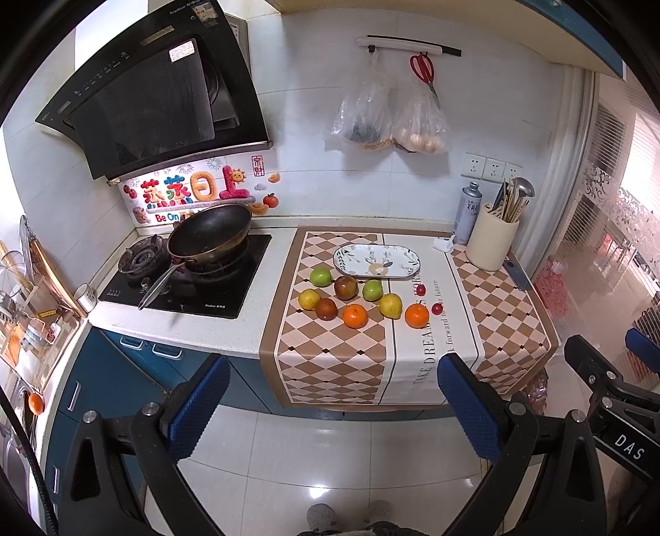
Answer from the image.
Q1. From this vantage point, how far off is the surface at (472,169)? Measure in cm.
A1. 76.9

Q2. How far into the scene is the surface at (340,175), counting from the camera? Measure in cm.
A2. 85.3

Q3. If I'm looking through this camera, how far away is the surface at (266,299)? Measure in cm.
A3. 72.8

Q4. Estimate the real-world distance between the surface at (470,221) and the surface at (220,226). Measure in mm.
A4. 929

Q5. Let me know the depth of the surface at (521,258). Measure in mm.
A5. 854

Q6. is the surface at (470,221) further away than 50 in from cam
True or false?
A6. false

